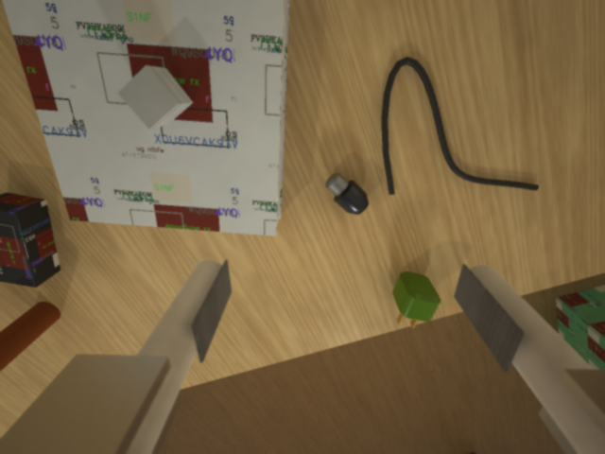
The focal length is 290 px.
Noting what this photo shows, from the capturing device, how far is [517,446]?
1.759m

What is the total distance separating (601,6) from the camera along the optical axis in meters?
0.174

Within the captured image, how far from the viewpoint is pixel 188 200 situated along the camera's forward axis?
8.03 inches

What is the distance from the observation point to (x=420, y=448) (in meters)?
1.806

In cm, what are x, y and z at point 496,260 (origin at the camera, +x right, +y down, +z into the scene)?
(16.9, 2.9, 25.2)

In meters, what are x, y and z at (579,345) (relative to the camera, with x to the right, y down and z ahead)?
(1.176, 0.503, 1.225)

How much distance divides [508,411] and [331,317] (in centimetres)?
198.6

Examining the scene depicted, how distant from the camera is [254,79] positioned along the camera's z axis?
0.556 feet

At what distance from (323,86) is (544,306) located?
1604 mm

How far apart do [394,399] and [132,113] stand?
1873 mm

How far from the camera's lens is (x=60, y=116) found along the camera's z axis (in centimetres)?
18.3

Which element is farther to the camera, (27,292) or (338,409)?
(338,409)

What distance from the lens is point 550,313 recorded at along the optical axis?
131.5 cm

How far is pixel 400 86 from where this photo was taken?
19.7 centimetres

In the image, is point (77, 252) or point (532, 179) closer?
point (532, 179)

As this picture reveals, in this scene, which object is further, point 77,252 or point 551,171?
point 77,252

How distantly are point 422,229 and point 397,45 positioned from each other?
137 mm
